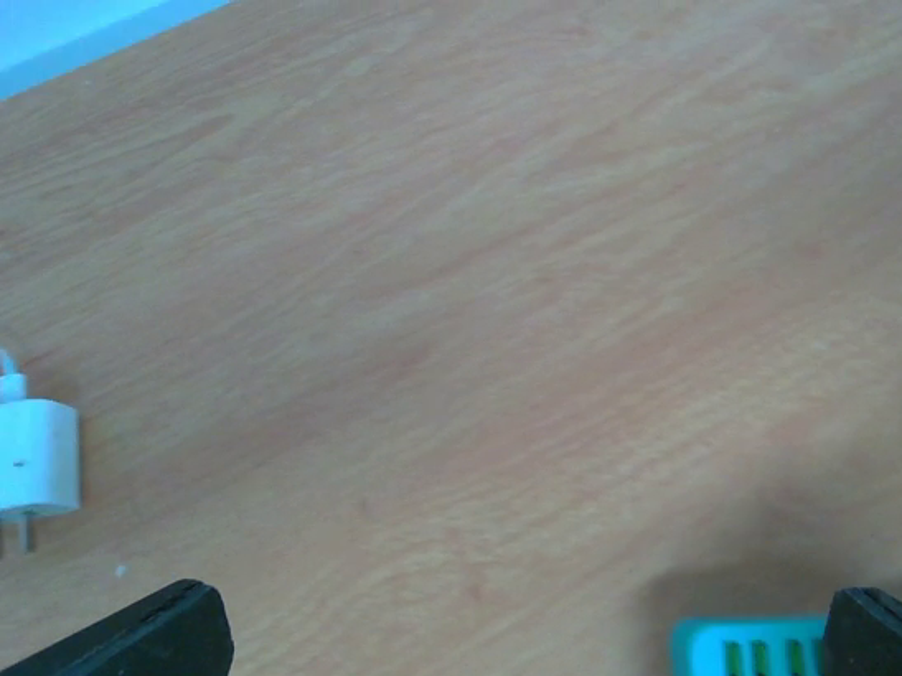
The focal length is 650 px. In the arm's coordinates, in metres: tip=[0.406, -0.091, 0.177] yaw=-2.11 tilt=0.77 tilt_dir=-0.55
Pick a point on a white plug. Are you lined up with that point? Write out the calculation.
White plug: pixel (33, 460)
Where the gripper would land if lowered vertically: (521, 607)
Offset right in the picture ≈ -0.188 m
Offset up in the picture ≈ 0.051 m
Picture right, in the arm's axes = (cos(yaw), sin(yaw)) = (cos(-2.11), sin(-2.11)) = (-0.513, -0.858)
Picture up, in the arm's axes = (-sin(yaw), cos(yaw)) = (0.858, -0.513)
Move = offset right * picture right + offset up * picture up = -0.188 * (-0.513, -0.858) + 0.051 * (0.858, -0.513) = (0.140, 0.135) m
Goal = tip + move = (0.406, -0.091) + (0.140, 0.135) = (0.546, 0.044) m
Distance to move = sqrt(0.140^2 + 0.135^2) = 0.194 m
Lined up (within 0.02 m)? 0.194 >= 0.02, so no
